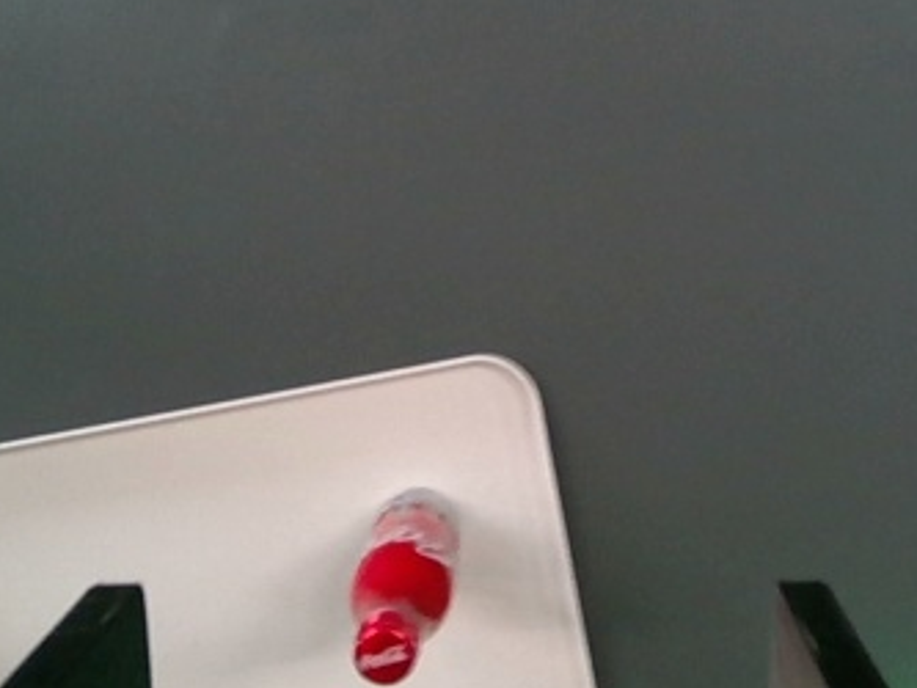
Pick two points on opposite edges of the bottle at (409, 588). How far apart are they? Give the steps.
True span ≈ 4.8 cm
Opposite edges: (352, 581), (450, 593)
Apparent span = sqrt((450 - 352)^2 + (593 - 581)^2) = 99 px
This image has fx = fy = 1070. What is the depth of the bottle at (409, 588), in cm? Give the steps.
Depth = focal length * true span / apparent span = 1070 * 4.8 / 99 = 51.9 cm
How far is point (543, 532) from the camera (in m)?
0.644
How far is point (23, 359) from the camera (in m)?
0.628
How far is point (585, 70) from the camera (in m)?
0.627
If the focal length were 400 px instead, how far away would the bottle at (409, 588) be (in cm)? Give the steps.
Depth = focal length * true span / apparent span = 400 * 4.8 / 99 = 19.4 cm
